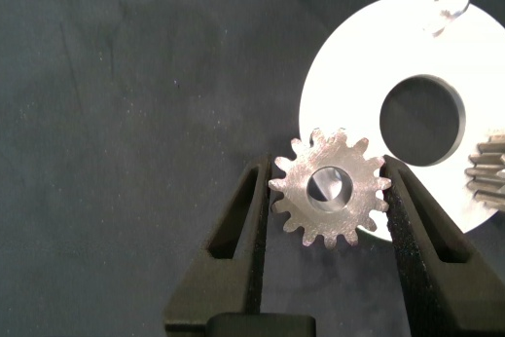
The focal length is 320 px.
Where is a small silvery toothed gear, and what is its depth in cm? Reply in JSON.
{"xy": [332, 200], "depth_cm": 11.6}
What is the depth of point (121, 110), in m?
0.17
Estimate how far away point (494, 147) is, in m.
0.17
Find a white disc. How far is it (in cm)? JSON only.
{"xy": [379, 52], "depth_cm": 17.4}
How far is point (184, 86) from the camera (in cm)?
17.2
